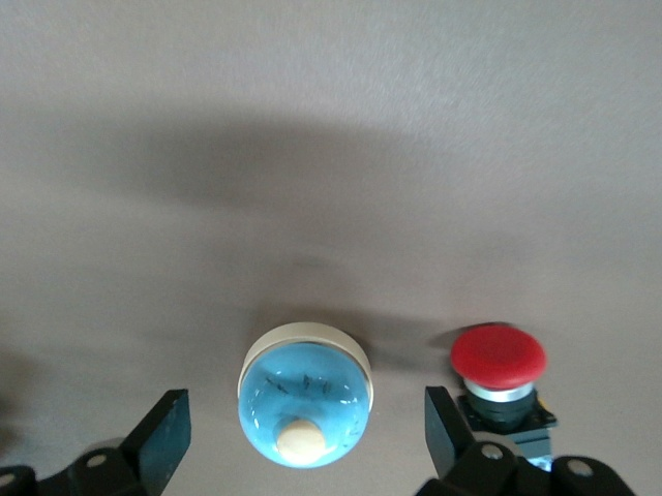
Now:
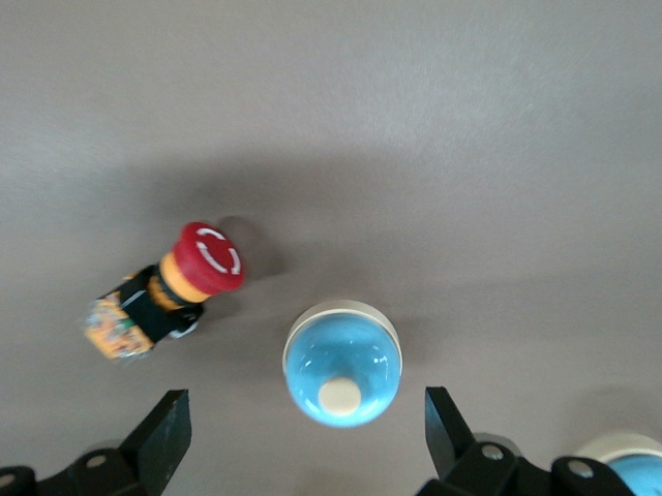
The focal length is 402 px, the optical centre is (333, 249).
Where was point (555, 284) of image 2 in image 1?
[265, 86]
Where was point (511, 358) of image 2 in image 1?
[196, 179]
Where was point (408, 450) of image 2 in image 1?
[51, 276]
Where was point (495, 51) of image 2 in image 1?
out of view
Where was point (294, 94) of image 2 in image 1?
out of view
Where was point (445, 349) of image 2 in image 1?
[109, 141]
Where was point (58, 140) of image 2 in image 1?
out of view
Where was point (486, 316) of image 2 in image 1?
[169, 107]
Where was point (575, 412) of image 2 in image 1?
[269, 280]
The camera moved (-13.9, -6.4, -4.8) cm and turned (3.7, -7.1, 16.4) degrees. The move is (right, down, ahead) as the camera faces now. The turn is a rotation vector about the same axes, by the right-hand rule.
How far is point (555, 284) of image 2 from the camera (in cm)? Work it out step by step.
In image 1: (265, 86)
Lens distortion: small
With the camera's turn undone = (265, 86) rotated by (-3.7, 7.1, -16.4) degrees = (278, 136)
Disparity in x = 278 - 555 = -277 px
Pixels from centre = 278 - 333 = -55 px
Depth = (focal length * move right - pixels from centre * move ahead) / disparity = (402 * (-13.9) - (-55) * (-4.8)) / (-277) = (-5587.8 - 264) / (-277) = -5851.8 / (-277) = 21.1 cm
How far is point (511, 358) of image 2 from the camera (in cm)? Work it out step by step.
In image 1: (196, 179)
Lens distortion: small
With the camera's turn undone = (196, 179) rotated by (-3.7, 7.1, -16.4) degrees = (240, 240)
Disparity in x = 240 - 511 = -271 px
Pixels from centre = 240 - 333 = -93 px
Depth = (focal length * move right - pixels from centre * move ahead) / disparity = (402 * (-13.9) - (-93) * (-4.8)) / (-271) = (-5587.8 - 446.4) / (-271) = -6034.2 / (-271) = 22.3 cm
